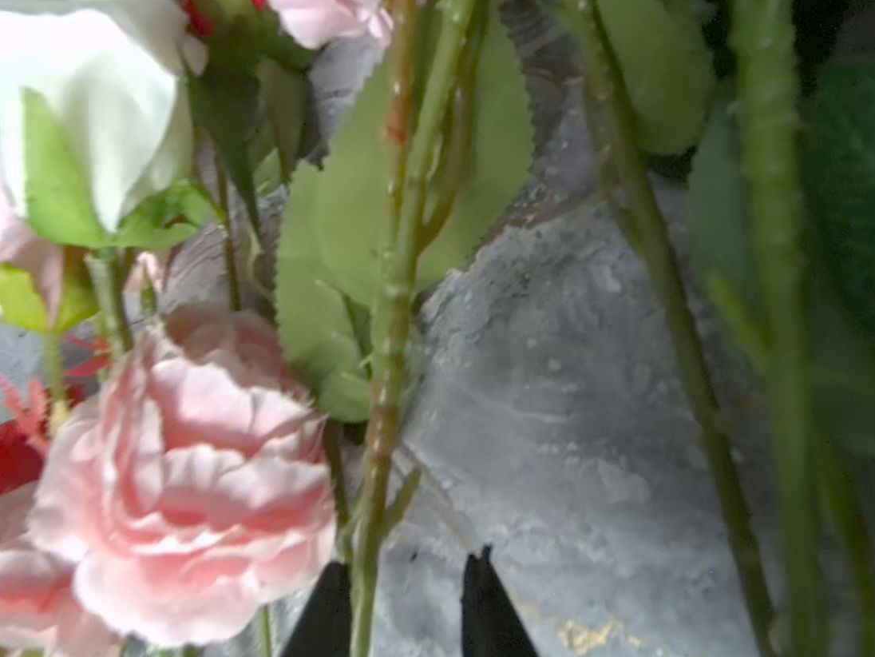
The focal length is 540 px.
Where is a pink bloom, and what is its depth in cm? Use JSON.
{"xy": [186, 487], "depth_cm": 11.0}
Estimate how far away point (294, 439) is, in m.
0.117
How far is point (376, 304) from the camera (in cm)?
11.8
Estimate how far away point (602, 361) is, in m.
0.114
